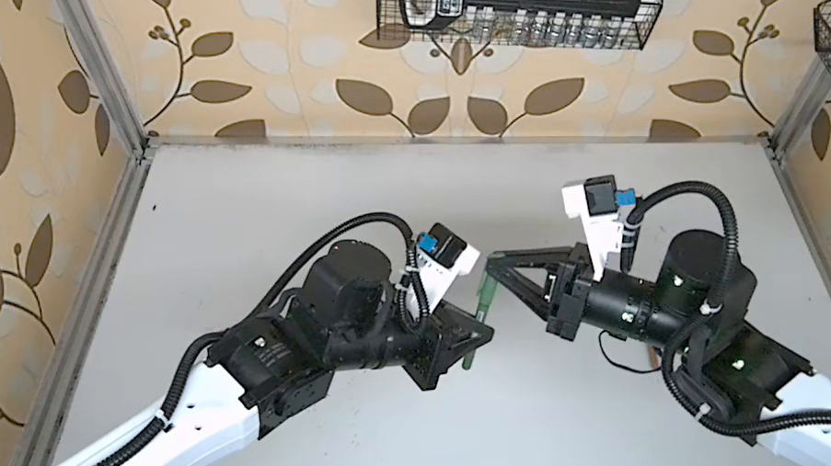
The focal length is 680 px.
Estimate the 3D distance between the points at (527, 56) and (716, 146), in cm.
39.2
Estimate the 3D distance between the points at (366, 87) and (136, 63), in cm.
39.1
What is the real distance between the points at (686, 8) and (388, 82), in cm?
48.8
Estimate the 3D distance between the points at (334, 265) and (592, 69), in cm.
74.8
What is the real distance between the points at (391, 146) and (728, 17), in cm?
59.0
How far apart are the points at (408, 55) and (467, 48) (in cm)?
9.7
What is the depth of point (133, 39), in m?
1.107
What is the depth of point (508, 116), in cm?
122.6
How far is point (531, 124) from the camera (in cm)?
123.0
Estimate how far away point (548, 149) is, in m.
1.210
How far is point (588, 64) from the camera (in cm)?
113.5
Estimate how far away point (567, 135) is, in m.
1.242
